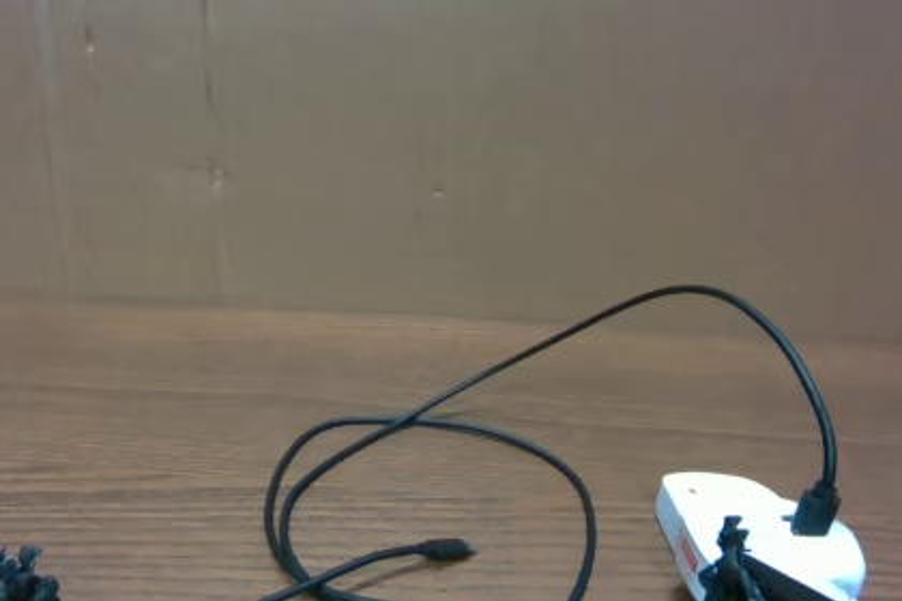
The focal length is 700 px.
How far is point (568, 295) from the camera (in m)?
0.62
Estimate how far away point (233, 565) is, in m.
0.35
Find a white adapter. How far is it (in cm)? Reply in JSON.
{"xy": [705, 496], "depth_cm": 36.3}
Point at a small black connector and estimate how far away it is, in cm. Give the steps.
Position in the image: (819, 503)
Edges: (806, 536), (827, 484)
Size in pixels = sqrt((827 - 806)**2 + (536 - 484)**2) = 56 px
Real size ~ 2.4 cm
Distance from the camera = focal length * real size / size in pixels = 700 * 2.4 / 56 = 30.0 cm
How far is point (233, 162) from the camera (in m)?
0.60
